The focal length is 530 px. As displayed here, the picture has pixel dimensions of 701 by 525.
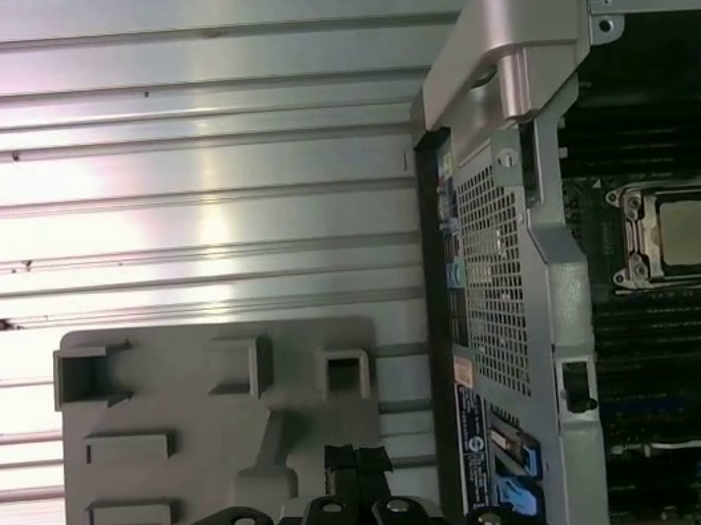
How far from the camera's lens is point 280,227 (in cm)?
37.2

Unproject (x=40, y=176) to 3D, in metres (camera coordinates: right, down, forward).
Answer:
(-0.220, -0.062, 0.362)

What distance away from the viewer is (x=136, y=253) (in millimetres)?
365

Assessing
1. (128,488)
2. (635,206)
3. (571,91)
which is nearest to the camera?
(571,91)

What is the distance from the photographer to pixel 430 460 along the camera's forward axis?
14.68 inches

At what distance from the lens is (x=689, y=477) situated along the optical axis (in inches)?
14.39

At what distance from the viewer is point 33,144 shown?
1.192ft

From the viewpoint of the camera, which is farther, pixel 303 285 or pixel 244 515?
pixel 303 285

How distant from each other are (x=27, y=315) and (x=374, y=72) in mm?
302

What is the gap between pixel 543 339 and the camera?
0.219 meters

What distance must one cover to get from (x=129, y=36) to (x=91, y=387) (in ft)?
0.820

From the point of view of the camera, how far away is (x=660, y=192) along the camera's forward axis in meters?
0.371

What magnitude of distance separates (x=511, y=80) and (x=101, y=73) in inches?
11.48

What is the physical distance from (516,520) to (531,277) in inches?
5.19

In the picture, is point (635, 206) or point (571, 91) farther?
point (635, 206)

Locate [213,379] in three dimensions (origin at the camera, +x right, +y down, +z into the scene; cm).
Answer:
(-9.4, 8.0, 35.6)

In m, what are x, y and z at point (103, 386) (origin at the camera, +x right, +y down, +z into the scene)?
(-0.170, 0.085, 0.351)

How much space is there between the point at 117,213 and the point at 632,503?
0.406 metres

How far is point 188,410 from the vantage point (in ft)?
1.159

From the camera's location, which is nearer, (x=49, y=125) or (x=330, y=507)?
(x=330, y=507)

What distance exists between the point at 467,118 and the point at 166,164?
20.8 cm

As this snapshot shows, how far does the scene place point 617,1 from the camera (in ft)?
0.725

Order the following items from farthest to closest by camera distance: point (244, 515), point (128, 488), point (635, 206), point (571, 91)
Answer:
point (635, 206) > point (128, 488) > point (571, 91) > point (244, 515)
